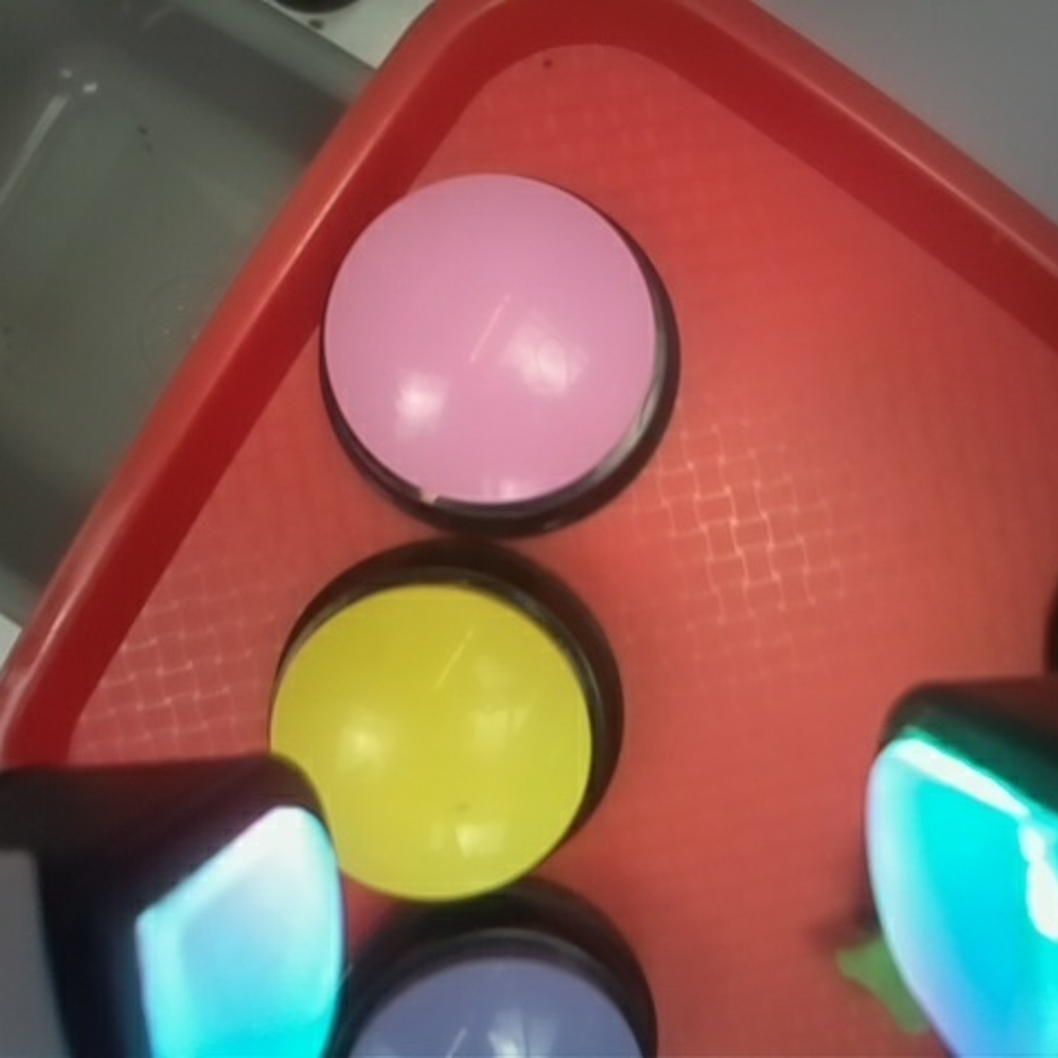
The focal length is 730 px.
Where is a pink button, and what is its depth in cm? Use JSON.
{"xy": [503, 358], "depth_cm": 15.4}
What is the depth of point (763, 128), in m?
0.187
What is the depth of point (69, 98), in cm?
22.2
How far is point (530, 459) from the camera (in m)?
0.156
